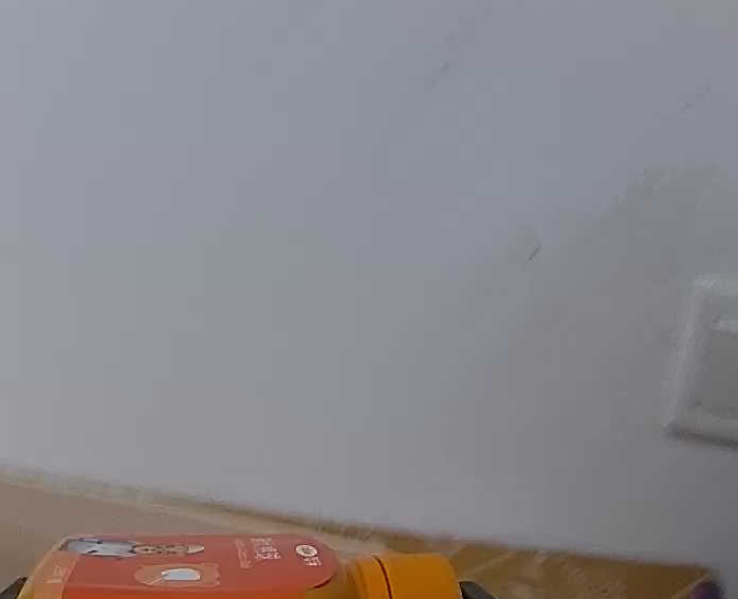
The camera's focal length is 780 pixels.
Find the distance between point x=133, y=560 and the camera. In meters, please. 0.106 meters.
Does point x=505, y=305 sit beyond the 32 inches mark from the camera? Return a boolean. False
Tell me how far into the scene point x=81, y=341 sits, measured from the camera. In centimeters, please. 42.2 centimeters.
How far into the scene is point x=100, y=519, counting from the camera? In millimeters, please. 283 millimeters.
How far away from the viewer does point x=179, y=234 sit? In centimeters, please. 39.2 centimeters.
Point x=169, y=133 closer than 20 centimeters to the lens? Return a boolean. False
